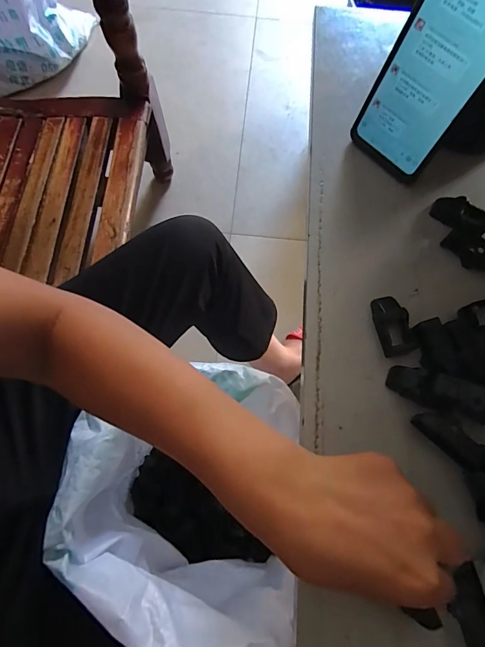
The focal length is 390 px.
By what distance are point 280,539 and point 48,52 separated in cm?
132.1

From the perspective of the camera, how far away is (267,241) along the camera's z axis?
3.152ft

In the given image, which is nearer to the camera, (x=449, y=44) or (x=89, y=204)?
(x=449, y=44)

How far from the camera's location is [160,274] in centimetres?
49.5

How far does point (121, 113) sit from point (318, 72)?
17.98 inches

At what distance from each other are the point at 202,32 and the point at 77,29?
0.371 m

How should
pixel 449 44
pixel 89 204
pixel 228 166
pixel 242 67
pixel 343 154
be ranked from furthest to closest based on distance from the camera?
pixel 242 67 > pixel 228 166 > pixel 89 204 > pixel 343 154 > pixel 449 44

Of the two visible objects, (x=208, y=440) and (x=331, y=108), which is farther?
(x=331, y=108)

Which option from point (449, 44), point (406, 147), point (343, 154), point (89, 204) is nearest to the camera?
point (449, 44)

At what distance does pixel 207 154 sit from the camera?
104.4 cm

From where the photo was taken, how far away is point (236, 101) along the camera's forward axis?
1.093 meters

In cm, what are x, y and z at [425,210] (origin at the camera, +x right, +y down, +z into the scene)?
(17.1, -10.8, 34.7)

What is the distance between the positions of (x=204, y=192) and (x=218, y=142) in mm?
166

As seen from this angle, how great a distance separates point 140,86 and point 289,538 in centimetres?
77.8

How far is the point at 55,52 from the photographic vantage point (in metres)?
1.047

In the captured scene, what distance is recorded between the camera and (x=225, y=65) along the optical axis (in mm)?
1143

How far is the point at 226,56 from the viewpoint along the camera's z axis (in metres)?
1.152

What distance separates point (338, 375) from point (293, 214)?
0.758 m

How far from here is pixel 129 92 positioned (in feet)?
2.347

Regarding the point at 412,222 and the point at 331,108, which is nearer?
the point at 412,222

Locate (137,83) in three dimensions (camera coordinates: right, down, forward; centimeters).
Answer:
(-19.2, -45.1, 69.8)

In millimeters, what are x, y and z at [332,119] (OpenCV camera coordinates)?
(93, -210, 376)

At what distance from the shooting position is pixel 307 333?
1.038 ft
